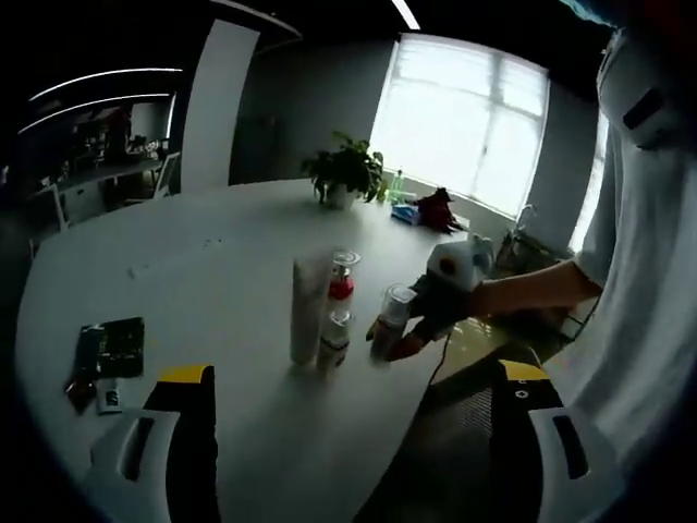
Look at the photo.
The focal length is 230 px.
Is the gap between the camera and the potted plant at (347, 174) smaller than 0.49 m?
no
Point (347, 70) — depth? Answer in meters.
2.092 m
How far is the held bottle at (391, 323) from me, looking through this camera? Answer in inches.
9.4 in
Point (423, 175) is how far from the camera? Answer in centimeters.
230.1 cm
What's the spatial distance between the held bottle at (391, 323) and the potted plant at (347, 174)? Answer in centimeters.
81.8 cm
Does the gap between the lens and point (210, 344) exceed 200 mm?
yes
